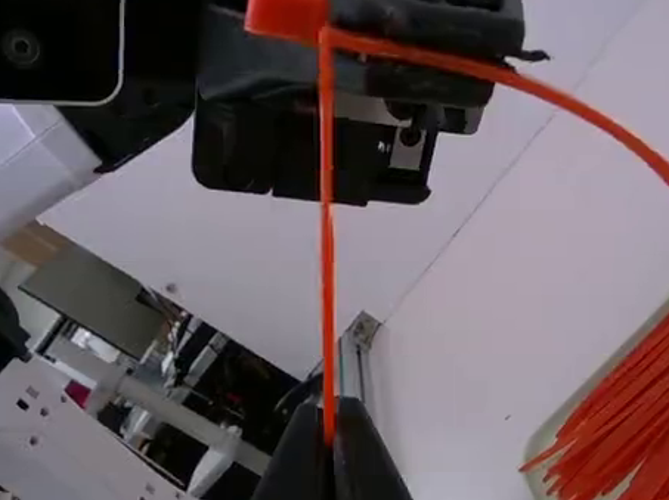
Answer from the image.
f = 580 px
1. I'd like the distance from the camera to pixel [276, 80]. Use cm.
The camera's distance to pixel [276, 80] comes out to 9.3 cm.
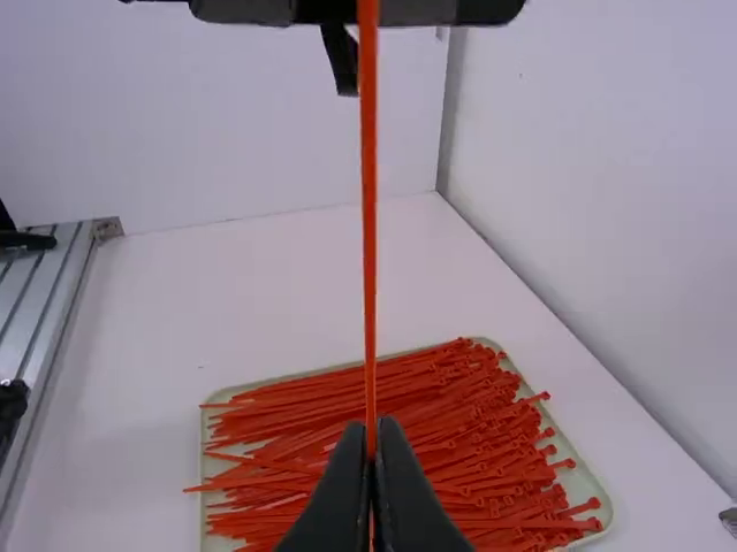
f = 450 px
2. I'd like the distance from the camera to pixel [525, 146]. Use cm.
The camera's distance to pixel [525, 146] comes out to 69.5 cm.
